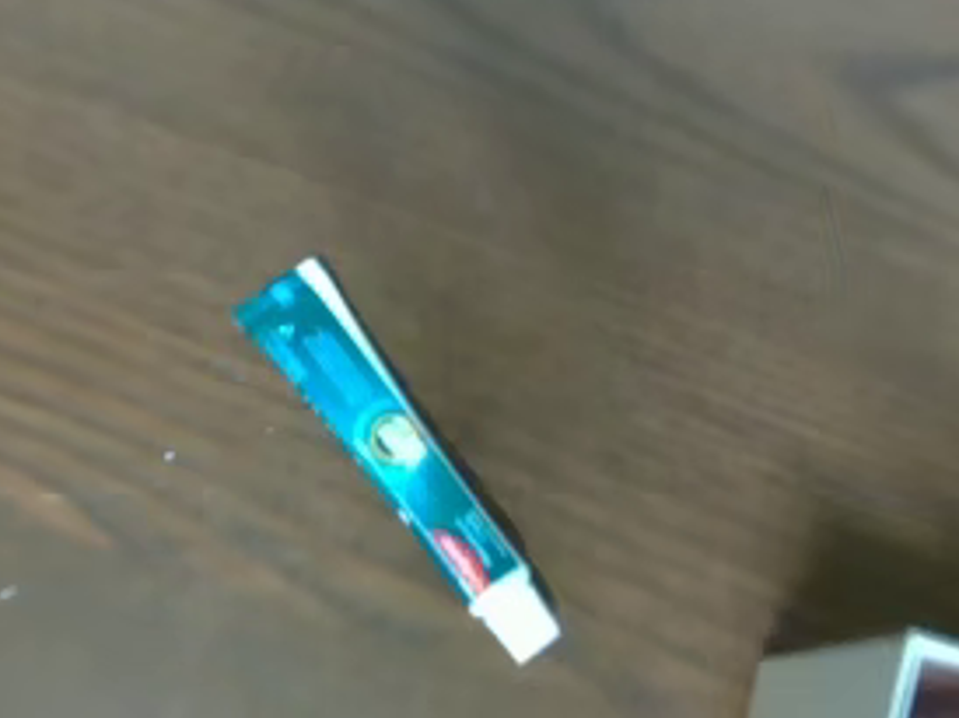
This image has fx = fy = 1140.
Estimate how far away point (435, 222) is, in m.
0.389
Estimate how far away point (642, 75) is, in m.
0.410
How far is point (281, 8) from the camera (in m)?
0.405
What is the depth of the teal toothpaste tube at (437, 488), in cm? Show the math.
True size ≈ 14.3 cm
Opposite edges: (272, 284), (556, 636)
Apparent size = sqrt((556 - 272)^2 + (636 - 284)^2) = 452 px
Distance = focal length * true size / apparent size = 1140 * 14.3 / 452 = 36.1 cm
